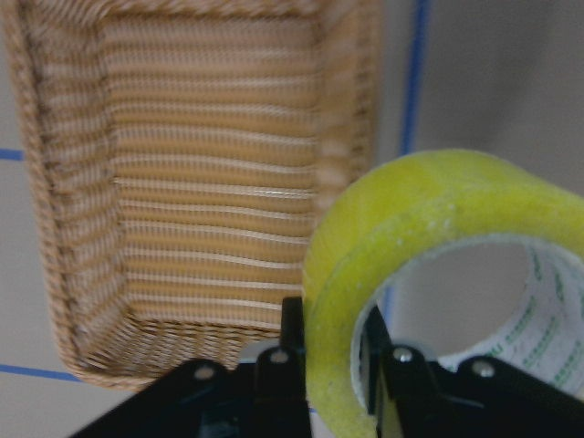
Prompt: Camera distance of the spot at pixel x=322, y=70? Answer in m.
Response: Around 0.325 m.

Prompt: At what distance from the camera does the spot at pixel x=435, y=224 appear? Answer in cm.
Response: Its depth is about 11.4 cm.

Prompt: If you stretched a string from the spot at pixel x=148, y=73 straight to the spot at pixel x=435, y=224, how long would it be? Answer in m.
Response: approx 0.294 m

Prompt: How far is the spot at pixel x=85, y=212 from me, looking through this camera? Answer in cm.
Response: That's 34.7 cm.

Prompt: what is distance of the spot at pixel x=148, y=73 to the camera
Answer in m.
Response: Depth: 0.336 m.

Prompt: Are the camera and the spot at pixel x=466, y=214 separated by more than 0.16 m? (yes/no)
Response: No.

